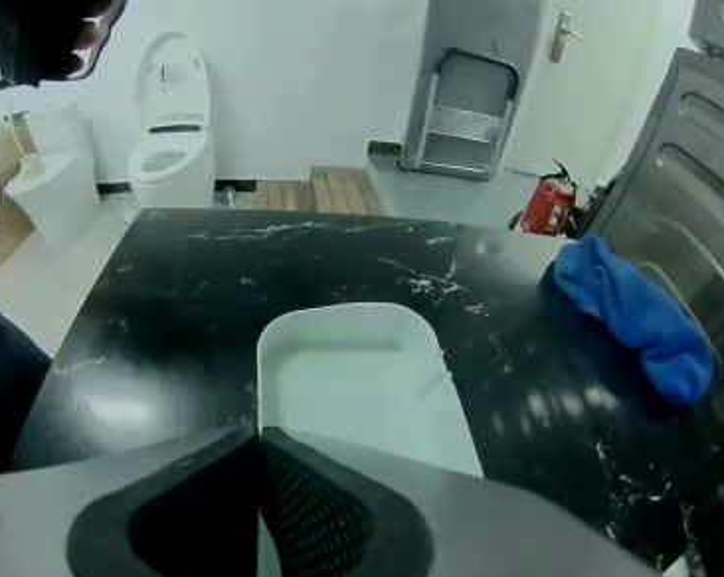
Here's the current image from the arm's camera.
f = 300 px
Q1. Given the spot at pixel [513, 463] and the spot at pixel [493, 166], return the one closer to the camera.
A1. spot at pixel [513, 463]

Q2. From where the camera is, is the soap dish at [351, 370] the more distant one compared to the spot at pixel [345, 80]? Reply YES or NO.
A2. NO.

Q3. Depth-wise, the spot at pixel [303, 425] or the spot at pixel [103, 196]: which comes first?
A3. spot at pixel [303, 425]

